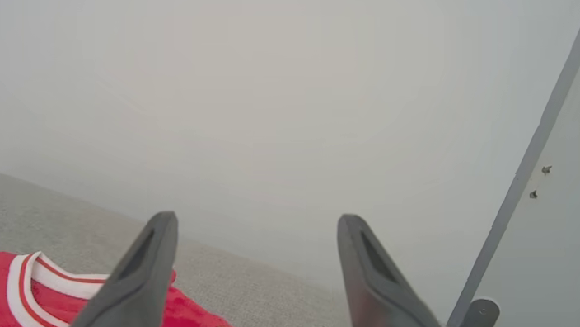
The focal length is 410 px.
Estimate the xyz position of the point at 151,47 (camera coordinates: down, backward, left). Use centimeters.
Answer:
(-17.5, -60.4, 20.9)

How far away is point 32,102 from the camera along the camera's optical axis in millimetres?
699

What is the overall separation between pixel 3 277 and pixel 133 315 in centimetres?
28.3

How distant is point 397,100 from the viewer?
0.534 m

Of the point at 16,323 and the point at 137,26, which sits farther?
the point at 137,26

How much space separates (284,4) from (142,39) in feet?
0.740

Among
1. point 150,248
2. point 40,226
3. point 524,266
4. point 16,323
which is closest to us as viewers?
point 150,248

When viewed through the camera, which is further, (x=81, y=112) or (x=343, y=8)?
(x=81, y=112)

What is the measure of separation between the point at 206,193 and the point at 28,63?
0.390 m

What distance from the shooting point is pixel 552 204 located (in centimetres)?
58.3

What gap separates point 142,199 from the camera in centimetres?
69.4

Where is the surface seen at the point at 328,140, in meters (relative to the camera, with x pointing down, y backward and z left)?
(-0.032, -0.573, -0.052)

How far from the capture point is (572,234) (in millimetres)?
586

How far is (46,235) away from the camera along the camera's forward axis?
37.2 cm

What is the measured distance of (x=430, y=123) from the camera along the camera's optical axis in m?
0.532

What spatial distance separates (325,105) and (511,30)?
0.739ft

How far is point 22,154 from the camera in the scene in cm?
74.3

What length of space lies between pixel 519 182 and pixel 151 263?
58.0 cm

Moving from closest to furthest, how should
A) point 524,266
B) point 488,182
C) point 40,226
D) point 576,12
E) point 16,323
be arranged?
1. point 16,323
2. point 40,226
3. point 576,12
4. point 488,182
5. point 524,266

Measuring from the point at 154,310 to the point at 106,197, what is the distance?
70.2cm

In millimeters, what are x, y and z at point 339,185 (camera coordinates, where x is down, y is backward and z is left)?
(31, -588, -70)

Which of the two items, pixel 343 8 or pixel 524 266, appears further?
pixel 524 266

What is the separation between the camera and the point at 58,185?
0.737m
